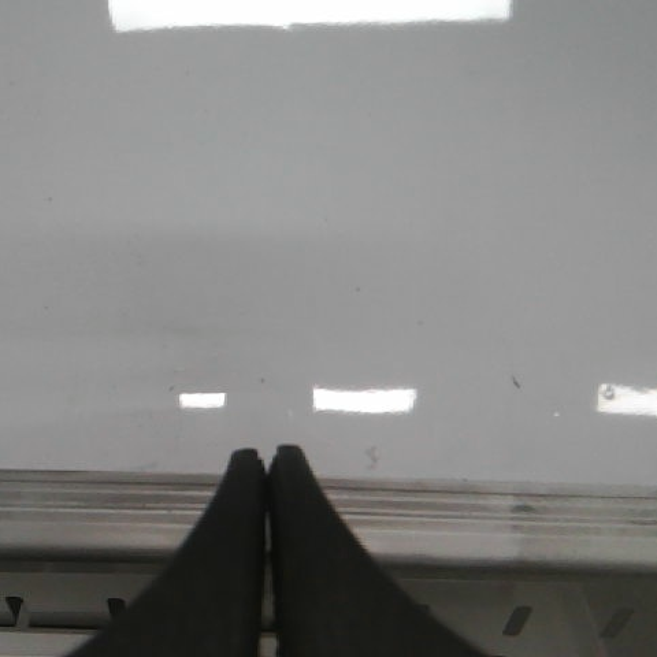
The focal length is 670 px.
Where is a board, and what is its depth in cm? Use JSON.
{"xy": [262, 232], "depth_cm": 16.8}
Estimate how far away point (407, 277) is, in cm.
16.8
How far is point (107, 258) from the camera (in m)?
0.168
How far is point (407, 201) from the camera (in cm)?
16.9
